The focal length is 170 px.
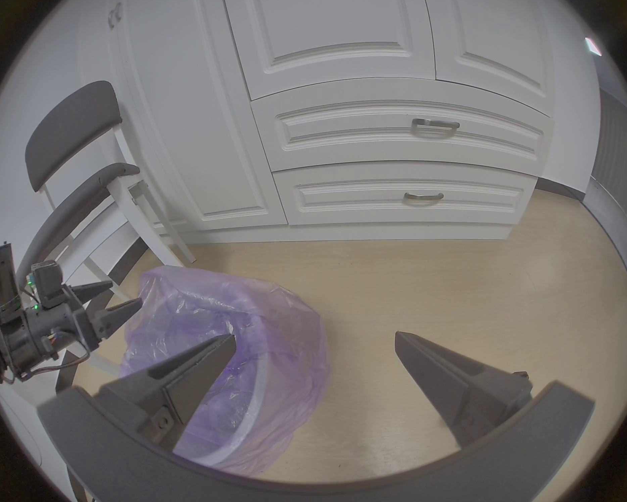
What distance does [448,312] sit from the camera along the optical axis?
34.4 centimetres

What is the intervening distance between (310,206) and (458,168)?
411mm

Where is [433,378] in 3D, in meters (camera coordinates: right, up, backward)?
(0.051, -0.055, -0.055)

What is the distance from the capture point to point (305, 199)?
480 millimetres

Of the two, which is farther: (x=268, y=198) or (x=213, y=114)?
(x=268, y=198)

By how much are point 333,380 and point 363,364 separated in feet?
0.225

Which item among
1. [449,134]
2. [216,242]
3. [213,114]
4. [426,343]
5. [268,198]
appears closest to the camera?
[426,343]

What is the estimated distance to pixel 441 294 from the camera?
1.248 ft

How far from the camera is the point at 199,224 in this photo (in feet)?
2.057

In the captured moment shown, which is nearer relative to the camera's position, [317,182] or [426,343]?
[426,343]

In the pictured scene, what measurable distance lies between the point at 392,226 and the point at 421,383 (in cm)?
50.2

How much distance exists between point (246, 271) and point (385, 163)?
519 mm

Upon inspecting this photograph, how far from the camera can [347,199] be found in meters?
0.460

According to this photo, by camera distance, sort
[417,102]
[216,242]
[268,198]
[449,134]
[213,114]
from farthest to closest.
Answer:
[216,242]
[268,198]
[213,114]
[449,134]
[417,102]

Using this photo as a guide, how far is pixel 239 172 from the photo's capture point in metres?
0.444

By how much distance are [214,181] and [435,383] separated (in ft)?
2.017

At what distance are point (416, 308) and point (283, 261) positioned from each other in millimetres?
410

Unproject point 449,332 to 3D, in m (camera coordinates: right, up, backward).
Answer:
(0.308, -0.184, -0.313)

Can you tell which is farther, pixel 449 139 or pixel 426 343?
pixel 449 139

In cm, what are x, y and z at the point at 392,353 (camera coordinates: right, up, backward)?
(16.6, -21.5, -31.7)

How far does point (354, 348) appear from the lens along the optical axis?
0.341 metres

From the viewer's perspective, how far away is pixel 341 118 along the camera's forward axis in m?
0.313

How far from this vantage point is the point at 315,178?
0.431m
